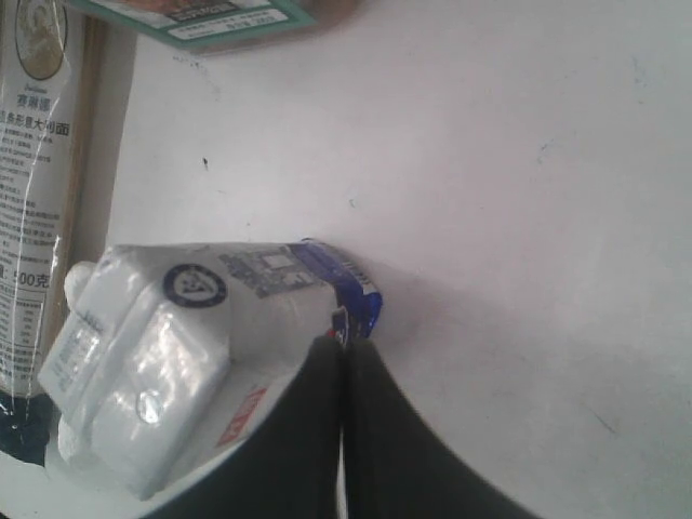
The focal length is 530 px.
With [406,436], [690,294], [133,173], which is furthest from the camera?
[133,173]

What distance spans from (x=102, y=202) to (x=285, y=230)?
10.0 cm

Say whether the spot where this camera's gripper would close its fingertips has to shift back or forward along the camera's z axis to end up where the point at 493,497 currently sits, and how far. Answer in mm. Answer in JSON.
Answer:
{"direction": "back", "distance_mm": 55}

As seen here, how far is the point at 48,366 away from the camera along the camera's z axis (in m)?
0.129

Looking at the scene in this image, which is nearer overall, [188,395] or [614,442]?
[188,395]

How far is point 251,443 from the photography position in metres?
0.076

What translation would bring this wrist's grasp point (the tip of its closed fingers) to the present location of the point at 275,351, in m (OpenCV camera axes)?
(-0.016, -0.004, 0.010)

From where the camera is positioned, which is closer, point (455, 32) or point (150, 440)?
point (150, 440)

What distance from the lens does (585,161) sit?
0.567ft

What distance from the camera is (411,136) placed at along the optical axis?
0.195 meters

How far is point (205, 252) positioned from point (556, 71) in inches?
4.98

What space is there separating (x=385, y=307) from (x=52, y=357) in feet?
0.366

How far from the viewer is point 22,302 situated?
0.246 meters

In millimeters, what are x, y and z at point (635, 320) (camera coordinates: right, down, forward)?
(91, 26, 168)

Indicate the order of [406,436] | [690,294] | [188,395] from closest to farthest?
1. [406,436]
2. [188,395]
3. [690,294]

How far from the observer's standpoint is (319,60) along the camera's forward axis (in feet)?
0.686

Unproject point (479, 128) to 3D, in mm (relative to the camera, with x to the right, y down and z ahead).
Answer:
(47, -38, 186)

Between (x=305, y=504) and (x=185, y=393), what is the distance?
6.0 centimetres

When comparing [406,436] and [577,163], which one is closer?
[406,436]

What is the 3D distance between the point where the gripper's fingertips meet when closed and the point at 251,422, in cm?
3.3

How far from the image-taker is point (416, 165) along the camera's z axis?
0.195 m

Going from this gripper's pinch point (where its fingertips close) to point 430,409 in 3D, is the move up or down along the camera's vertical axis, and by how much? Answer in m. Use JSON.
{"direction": "down", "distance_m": 0.031}

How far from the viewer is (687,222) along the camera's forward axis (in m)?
0.162

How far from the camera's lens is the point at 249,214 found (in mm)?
223

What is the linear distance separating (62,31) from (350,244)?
157 millimetres

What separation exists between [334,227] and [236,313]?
0.092 meters

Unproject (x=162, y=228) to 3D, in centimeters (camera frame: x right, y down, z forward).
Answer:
(-8.2, -0.4, 24.2)
